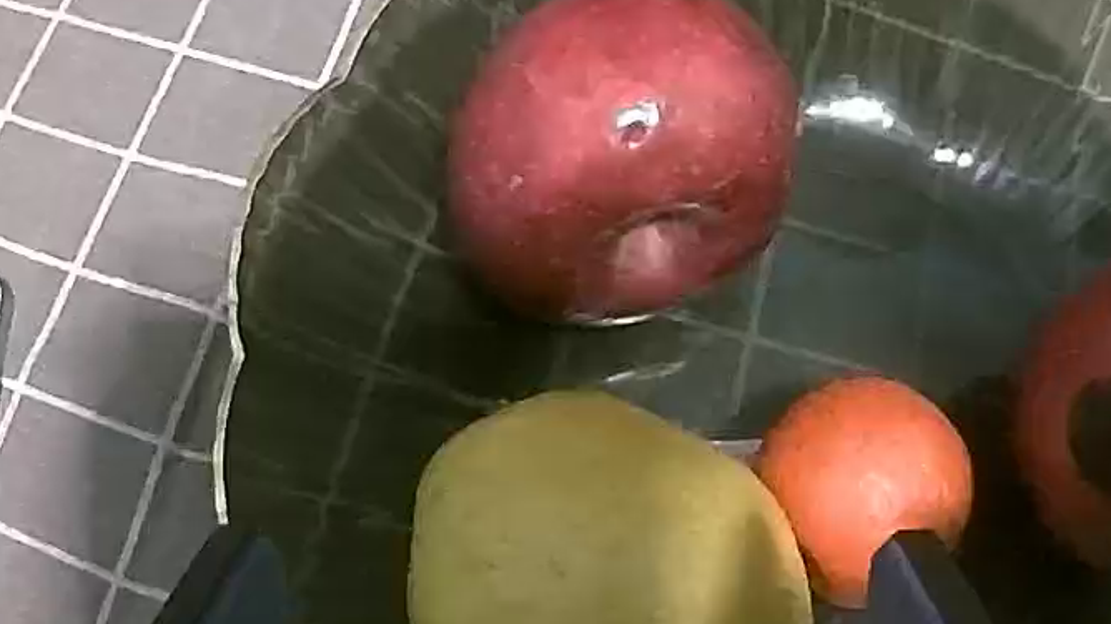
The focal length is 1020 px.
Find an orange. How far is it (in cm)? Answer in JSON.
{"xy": [857, 460], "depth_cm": 17.9}
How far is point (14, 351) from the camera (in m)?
0.215
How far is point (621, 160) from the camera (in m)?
0.180
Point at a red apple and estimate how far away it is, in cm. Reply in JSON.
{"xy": [626, 130], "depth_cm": 17.9}
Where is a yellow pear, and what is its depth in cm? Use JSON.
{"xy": [607, 588], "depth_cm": 14.8}
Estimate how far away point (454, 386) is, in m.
0.208
